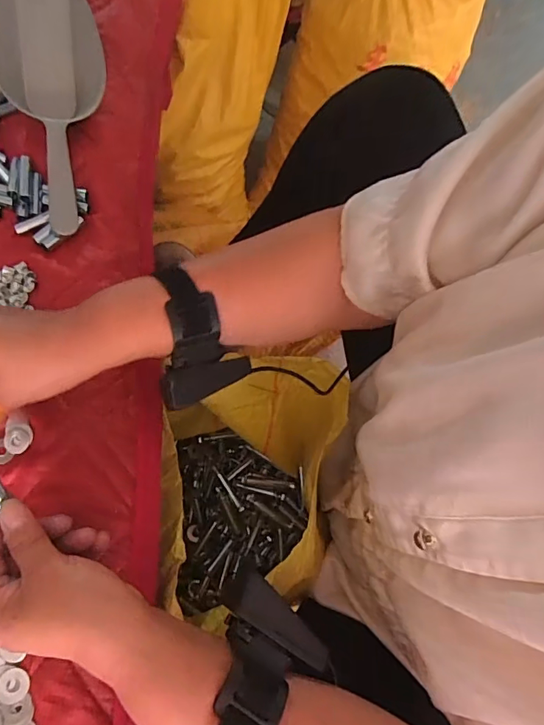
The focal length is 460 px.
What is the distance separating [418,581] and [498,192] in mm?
207

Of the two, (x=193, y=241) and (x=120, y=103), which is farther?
(x=193, y=241)

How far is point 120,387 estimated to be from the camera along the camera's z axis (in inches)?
15.10

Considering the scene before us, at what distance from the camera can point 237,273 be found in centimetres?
33.4

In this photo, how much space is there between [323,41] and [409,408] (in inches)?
29.40

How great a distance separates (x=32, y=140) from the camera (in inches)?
17.28

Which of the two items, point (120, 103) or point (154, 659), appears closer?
point (154, 659)

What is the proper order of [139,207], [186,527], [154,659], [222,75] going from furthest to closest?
1. [222,75]
2. [186,527]
3. [139,207]
4. [154,659]

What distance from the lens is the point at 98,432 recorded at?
1.187ft

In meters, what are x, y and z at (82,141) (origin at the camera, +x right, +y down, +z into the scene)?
(-0.199, -0.221, 0.465)

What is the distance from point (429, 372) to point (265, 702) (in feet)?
0.660

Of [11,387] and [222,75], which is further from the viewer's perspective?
[222,75]

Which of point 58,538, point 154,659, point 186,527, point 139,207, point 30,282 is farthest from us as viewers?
point 186,527

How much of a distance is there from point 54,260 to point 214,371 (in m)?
0.203

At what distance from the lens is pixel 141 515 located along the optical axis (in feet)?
1.148

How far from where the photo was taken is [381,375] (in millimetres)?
326

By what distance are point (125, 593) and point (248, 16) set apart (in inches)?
32.94

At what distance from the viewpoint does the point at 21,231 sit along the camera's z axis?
0.425 metres

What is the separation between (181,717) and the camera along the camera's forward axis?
0.723ft

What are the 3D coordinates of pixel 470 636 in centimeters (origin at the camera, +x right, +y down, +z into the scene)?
(9.9, 14.4, 24.6)

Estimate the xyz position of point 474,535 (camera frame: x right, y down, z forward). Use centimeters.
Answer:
(9.2, 8.4, 22.9)

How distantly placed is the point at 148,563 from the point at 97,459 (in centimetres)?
9.2

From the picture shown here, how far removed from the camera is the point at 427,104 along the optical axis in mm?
477
